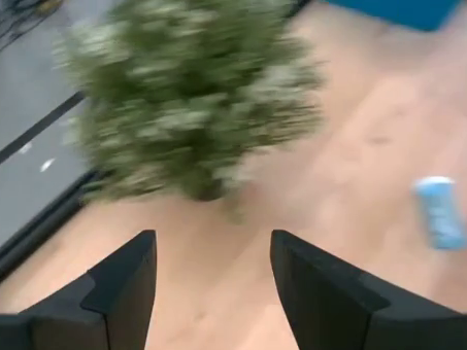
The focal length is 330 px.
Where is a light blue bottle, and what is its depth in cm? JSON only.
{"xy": [444, 222], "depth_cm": 28.5}
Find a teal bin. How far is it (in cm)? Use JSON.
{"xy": [422, 14], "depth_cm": 42.7}
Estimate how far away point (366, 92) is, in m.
0.398
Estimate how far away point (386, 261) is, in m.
0.290
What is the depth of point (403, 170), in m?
0.336
